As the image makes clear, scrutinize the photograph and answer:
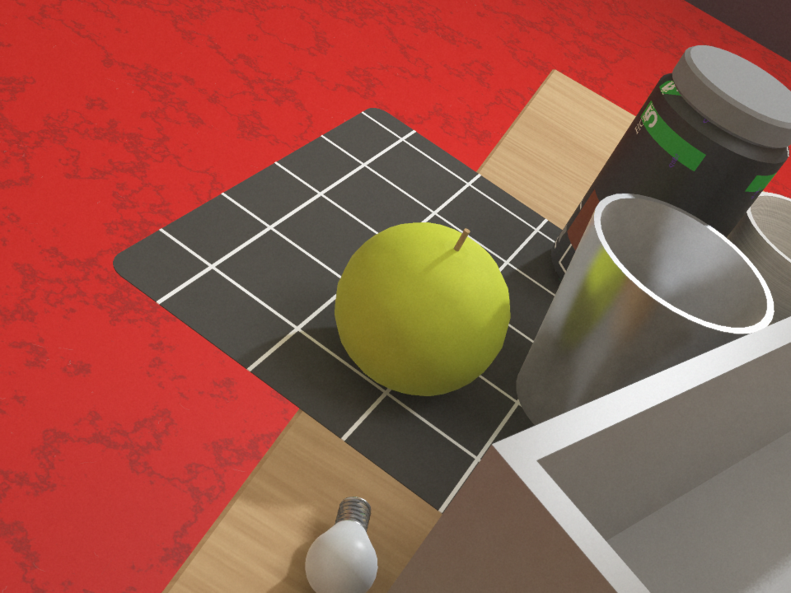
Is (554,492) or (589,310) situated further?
(589,310)

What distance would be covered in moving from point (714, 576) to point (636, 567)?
0.132ft

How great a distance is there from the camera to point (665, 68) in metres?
3.029

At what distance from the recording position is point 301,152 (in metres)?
0.557

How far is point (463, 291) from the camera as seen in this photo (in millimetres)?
408

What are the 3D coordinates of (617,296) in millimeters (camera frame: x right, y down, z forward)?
(88, 0, 410)

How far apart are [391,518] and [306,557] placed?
0.172 ft

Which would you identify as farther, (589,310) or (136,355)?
(136,355)

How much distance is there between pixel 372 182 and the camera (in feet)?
1.847

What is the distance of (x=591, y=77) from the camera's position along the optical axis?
2748 mm

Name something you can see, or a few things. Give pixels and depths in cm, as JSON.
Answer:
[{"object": "bulb", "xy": [344, 553], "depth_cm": 34.4}]

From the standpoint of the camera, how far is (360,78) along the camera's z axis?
2.221 m

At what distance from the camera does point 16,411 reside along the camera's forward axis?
1243 millimetres

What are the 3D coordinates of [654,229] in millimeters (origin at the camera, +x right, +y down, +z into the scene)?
(117, -30, 469)

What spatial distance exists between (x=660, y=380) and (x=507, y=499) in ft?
0.257

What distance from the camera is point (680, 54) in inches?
124.95

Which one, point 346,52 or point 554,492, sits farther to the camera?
point 346,52

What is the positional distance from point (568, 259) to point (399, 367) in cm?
17.3
